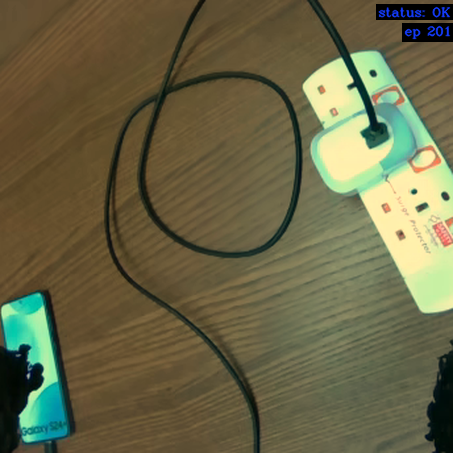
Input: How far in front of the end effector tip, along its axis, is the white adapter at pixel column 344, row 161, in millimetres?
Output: ~219 millimetres.
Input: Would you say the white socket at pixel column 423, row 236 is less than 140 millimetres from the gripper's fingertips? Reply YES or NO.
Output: NO.
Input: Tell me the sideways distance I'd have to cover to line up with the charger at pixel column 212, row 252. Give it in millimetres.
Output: Left: 23 millimetres.
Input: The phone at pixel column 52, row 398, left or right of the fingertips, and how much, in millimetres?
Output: Left: 199 millimetres.
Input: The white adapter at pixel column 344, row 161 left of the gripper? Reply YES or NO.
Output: NO.
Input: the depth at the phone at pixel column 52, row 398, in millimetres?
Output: ~459 millimetres.
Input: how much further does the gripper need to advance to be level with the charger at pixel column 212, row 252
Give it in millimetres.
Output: ~279 millimetres.
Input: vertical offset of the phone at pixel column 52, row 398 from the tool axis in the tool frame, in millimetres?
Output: Down: 301 millimetres.
